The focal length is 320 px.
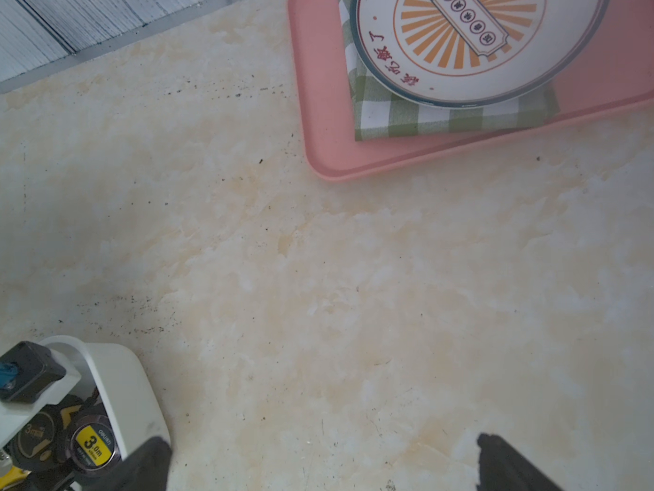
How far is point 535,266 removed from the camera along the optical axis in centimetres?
25.0

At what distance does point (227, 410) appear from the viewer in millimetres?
289

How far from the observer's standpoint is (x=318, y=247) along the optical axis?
11.68 inches

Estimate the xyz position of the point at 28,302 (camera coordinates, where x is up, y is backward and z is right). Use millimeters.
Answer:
(-63, -370, -354)

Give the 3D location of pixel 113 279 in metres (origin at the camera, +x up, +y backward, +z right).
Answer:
(-0.036, -0.346, -0.235)

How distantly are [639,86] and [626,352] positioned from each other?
0.191 metres

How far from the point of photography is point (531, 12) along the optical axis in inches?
9.87

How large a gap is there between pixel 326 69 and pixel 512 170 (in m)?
0.198

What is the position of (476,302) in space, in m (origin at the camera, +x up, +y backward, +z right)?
(-0.044, -0.256, 0.121)

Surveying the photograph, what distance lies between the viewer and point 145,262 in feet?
1.115

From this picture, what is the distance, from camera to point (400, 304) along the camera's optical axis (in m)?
0.269

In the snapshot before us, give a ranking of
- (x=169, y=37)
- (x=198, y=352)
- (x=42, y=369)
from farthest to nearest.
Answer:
(x=169, y=37) > (x=198, y=352) > (x=42, y=369)

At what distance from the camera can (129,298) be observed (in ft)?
1.105

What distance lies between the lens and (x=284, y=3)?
1.175 ft

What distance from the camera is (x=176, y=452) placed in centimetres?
29.3

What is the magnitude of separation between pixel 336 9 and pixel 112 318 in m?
0.385

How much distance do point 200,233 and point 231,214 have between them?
0.129 feet

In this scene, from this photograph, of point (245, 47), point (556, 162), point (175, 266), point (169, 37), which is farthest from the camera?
point (169, 37)

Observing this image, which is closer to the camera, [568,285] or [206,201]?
[568,285]

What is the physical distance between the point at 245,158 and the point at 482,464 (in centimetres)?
31.2

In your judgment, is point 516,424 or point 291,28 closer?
point 516,424

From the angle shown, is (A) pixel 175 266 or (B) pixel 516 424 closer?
(B) pixel 516 424

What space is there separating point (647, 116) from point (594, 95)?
0.040 m
